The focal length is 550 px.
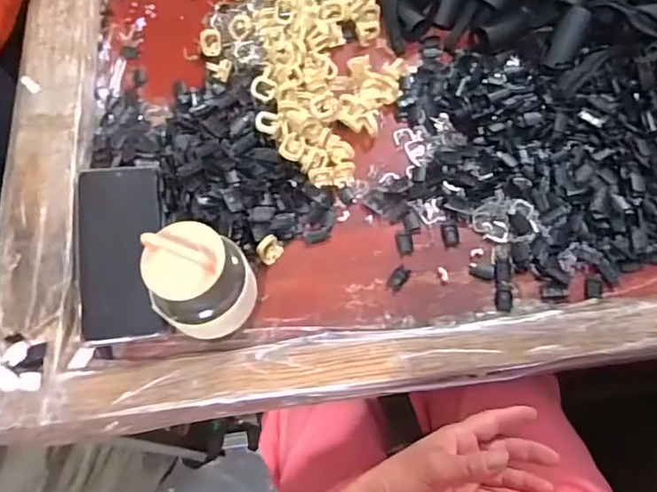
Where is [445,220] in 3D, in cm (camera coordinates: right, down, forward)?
(11.0, -2.4, 51.2)

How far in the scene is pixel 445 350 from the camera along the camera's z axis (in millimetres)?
459

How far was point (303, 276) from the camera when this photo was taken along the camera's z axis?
19.88 inches

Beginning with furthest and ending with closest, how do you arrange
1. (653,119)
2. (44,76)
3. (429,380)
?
(44,76)
(653,119)
(429,380)

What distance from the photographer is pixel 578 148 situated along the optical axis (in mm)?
506

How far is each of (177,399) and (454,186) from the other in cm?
31.2

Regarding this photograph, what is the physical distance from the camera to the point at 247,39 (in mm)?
594

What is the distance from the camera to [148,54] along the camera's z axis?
61.4cm

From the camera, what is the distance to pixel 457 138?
1.744 feet

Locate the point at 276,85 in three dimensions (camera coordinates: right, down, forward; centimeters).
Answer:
(-5.2, -16.3, 55.9)

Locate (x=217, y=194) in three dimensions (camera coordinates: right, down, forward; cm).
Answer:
(-10.2, -4.8, 50.6)

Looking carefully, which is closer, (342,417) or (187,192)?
(187,192)

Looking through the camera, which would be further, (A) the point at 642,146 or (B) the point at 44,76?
(B) the point at 44,76

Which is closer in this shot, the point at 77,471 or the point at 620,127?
the point at 620,127

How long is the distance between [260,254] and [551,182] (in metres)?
0.28

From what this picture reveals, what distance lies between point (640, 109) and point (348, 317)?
332mm

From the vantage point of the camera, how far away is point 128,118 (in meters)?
0.57

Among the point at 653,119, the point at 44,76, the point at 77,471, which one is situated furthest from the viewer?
the point at 77,471

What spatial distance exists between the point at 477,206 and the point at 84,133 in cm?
38.9

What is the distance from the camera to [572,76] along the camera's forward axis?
51.6 cm

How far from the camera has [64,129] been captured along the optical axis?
0.54 meters

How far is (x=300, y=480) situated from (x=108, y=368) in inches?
9.02

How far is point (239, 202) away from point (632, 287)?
0.36m
